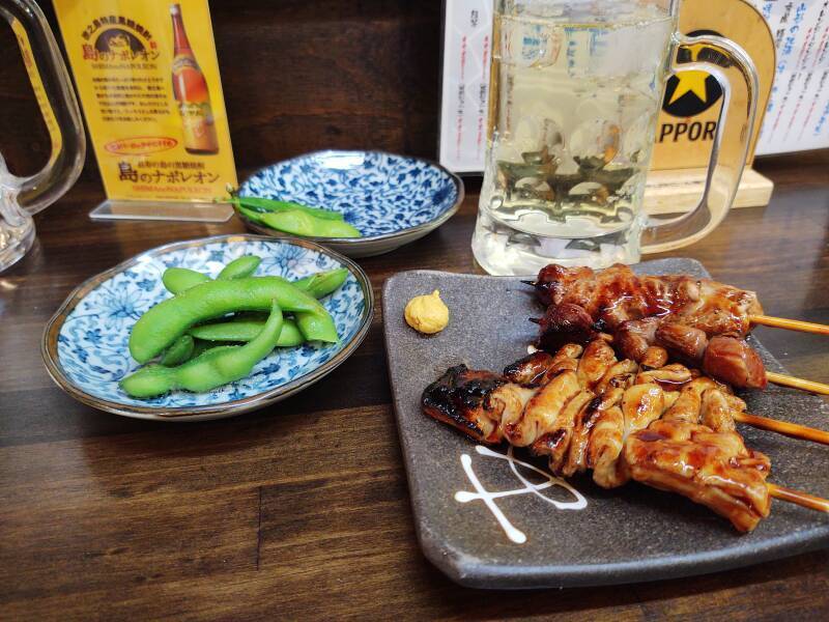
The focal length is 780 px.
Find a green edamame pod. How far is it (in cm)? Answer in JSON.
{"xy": [223, 304], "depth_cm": 30.3}
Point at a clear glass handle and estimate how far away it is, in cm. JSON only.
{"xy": [724, 141], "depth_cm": 38.5}
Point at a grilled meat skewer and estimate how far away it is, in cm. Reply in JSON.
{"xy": [615, 423], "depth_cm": 25.3}
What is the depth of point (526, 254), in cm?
36.1
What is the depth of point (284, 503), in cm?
25.5
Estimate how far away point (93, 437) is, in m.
0.278
